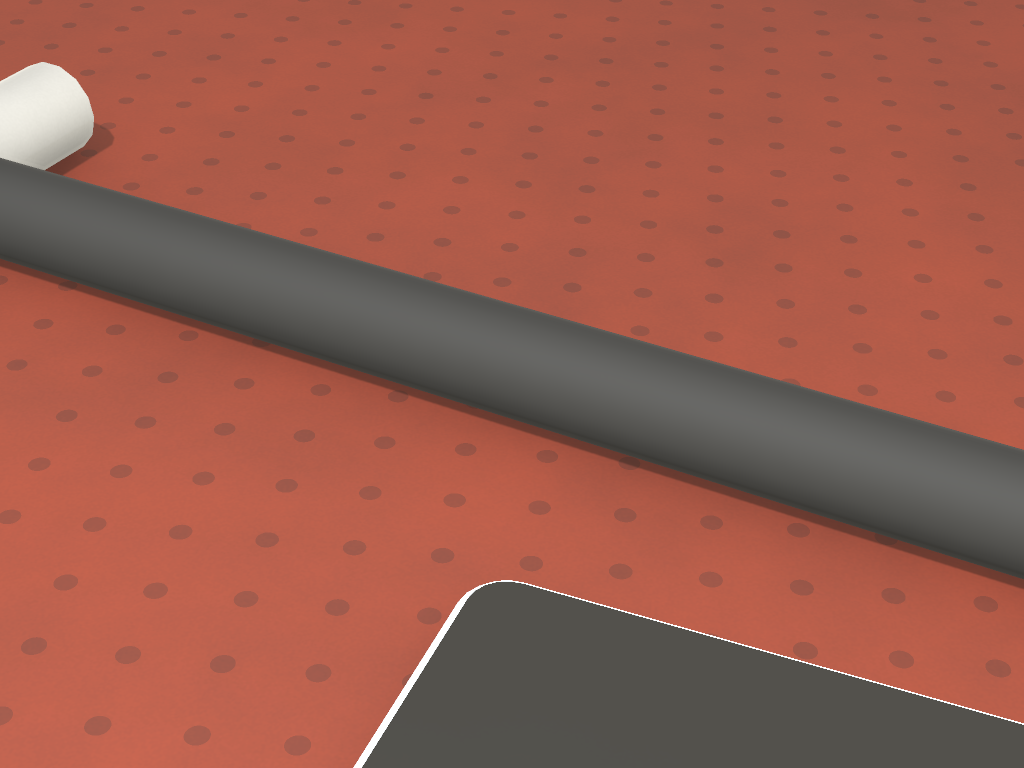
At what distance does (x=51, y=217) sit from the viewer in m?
0.40

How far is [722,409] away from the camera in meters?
0.34

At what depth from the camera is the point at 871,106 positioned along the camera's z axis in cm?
52.0

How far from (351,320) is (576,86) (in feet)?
0.60

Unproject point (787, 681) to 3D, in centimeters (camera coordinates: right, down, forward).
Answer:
(5.0, 5.4, 29.7)

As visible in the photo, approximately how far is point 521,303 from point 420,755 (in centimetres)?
16.2

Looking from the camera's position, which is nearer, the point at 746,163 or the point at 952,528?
the point at 952,528

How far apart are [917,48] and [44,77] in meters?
0.29

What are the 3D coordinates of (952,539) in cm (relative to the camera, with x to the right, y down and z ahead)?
(8.8, 3.1, 32.7)

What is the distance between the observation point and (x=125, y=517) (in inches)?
13.54

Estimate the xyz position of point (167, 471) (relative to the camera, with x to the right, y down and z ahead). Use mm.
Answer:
(-75, 19, 357)

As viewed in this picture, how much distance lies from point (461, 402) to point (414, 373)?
0.01 meters

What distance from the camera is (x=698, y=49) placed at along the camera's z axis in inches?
21.82

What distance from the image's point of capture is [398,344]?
369 millimetres

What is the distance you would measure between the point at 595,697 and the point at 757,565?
0.06 metres

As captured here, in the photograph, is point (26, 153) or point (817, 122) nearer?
point (26, 153)

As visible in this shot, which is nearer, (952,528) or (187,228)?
(952,528)

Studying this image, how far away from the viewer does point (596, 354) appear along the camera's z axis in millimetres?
354

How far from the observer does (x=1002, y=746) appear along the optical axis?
28.6cm

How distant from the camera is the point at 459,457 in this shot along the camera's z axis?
1.194ft

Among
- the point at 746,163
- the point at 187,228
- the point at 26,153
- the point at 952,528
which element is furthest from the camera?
the point at 746,163

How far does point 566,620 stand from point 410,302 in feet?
0.31

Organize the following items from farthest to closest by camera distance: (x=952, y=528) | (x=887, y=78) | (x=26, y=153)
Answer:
(x=887, y=78)
(x=26, y=153)
(x=952, y=528)
